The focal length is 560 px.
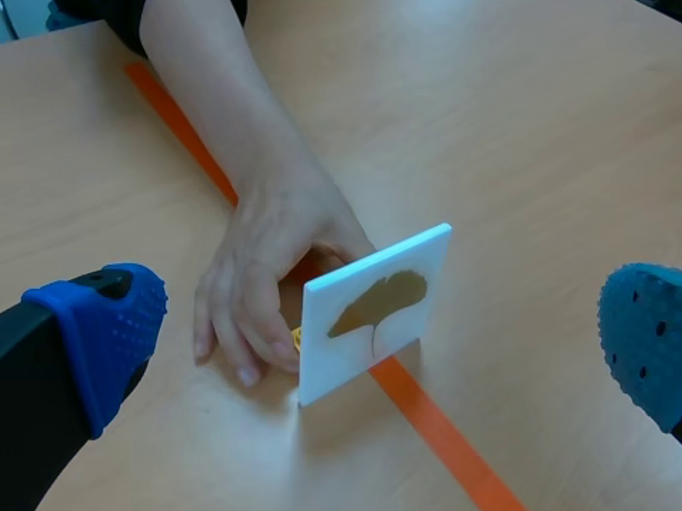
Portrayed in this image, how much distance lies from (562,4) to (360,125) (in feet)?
1.051

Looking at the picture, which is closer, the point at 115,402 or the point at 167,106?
the point at 115,402

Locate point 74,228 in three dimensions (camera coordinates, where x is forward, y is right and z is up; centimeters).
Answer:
(37.4, -18.0, 1.8)

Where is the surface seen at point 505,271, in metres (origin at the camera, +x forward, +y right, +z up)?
(0.377, 0.112, -0.011)

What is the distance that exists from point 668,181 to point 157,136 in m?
0.408

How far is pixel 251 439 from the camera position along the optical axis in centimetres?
29.5

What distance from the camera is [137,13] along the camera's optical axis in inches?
16.36

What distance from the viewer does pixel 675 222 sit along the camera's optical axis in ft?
1.369

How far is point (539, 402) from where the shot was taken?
1.048 ft

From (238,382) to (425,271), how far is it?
4.84 inches

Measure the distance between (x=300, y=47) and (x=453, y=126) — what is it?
0.552 ft

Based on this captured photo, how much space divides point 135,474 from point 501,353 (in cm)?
21.7

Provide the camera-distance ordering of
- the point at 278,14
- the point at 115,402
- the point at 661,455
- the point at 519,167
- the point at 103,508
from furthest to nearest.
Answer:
the point at 278,14 > the point at 519,167 > the point at 661,455 > the point at 103,508 > the point at 115,402

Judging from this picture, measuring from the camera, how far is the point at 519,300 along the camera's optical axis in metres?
0.363

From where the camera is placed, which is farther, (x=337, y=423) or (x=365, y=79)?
(x=365, y=79)

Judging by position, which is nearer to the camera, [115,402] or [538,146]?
[115,402]

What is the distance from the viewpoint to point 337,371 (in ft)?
1.004

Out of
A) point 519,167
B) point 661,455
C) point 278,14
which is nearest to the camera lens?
point 661,455

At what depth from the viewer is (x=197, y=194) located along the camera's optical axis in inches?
15.81

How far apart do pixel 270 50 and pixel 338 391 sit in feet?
1.127

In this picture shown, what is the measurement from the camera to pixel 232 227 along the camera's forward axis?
348 millimetres

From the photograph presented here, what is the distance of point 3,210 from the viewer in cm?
38.0

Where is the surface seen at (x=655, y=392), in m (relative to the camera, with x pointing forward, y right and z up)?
(0.091, 0.052, -0.023)
